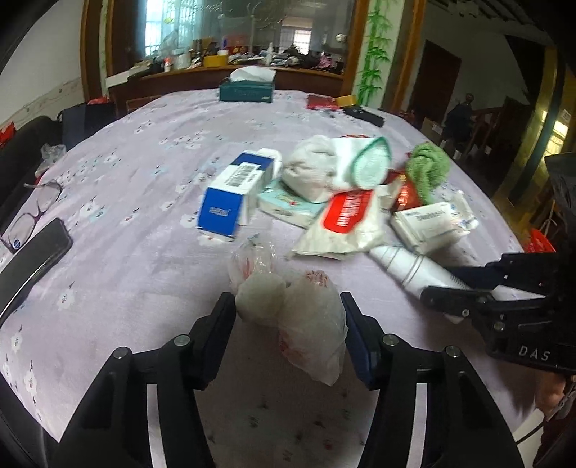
What's the distance from my viewpoint to the point at (171, 129)?
Answer:
13.6 inches
Is the gap between the camera and the point at (124, 134) smaller than 30 inches? Reply YES or NO.
Answer:
YES
Quick one: depth of the point at (381, 188)?
Answer:
7.2 inches
distance camera the point at (288, 94)
Answer:
22.5 inches
which is nearer, the point at (348, 160) or the point at (138, 295)
Answer:
the point at (138, 295)
If you stretched a string from the point at (463, 212) straight to the point at (348, 160), how long would it be?
Answer:
6.5 inches
Between the point at (124, 134) and the point at (138, 295), how far is it?
Answer:
15.9 inches
What depth does the camera see the point at (463, 212) at?
Answer:
8.0 inches
